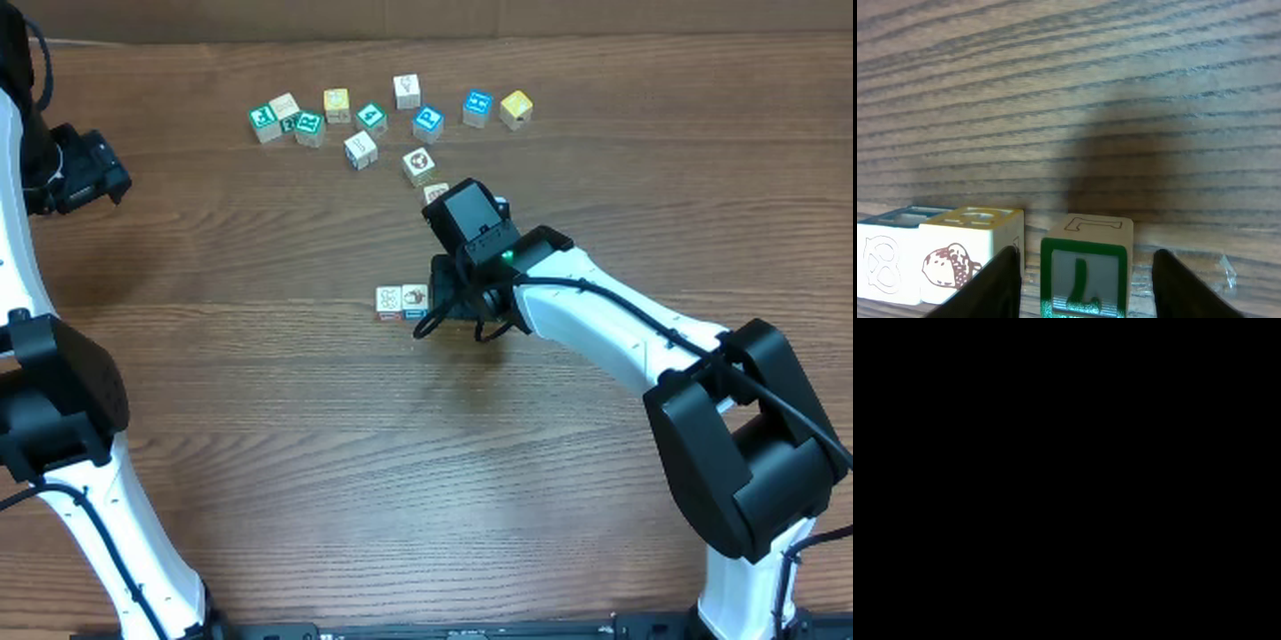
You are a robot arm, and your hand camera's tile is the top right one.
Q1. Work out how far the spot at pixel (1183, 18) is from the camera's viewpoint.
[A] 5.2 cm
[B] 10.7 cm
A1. [B]

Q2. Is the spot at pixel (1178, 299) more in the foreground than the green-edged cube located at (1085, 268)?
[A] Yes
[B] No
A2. [A]

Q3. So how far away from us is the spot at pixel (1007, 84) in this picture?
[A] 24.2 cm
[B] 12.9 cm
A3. [B]

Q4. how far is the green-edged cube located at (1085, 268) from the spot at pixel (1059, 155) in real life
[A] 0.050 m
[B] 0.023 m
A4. [A]

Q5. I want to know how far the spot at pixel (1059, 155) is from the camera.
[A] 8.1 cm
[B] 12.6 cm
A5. [B]

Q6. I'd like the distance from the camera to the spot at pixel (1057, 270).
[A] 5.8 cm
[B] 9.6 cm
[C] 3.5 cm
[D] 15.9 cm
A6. [B]

